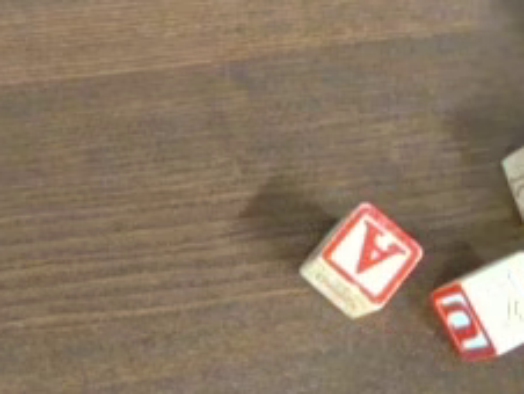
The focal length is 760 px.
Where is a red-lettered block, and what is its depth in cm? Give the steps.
Location: (362, 263)
Opposite edges: (330, 301), (394, 225)
Span in pixels = √((394 - 330)² + (301 - 225)²) = 99 px
Real span ≈ 3.9 cm
Depth = focal length · real span / span in pixels = 760 · 3.9 / 99 = 29.9 cm
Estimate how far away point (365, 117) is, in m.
0.33
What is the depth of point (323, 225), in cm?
31.4
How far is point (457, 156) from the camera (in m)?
0.33
